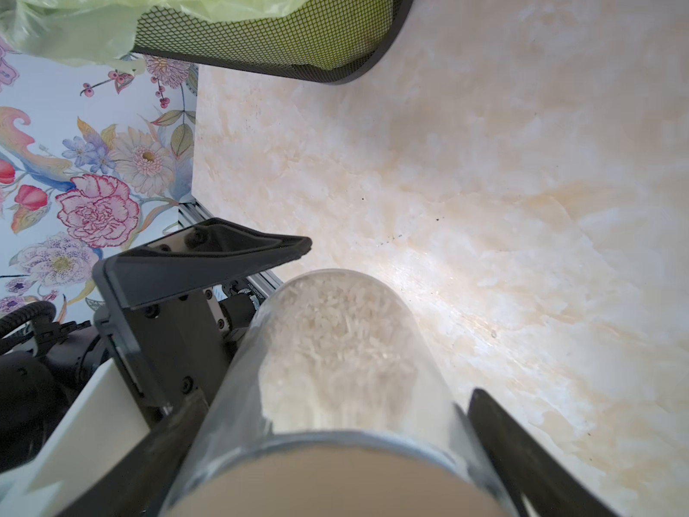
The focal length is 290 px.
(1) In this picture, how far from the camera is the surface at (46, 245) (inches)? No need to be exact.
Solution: 21 in
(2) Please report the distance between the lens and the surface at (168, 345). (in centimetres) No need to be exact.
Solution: 13 cm
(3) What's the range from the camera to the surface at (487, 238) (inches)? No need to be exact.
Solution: 11 in
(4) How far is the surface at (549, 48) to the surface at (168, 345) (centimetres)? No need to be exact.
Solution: 31 cm
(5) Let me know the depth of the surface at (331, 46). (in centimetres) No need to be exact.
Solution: 25 cm
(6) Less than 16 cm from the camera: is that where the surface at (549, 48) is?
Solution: Nope
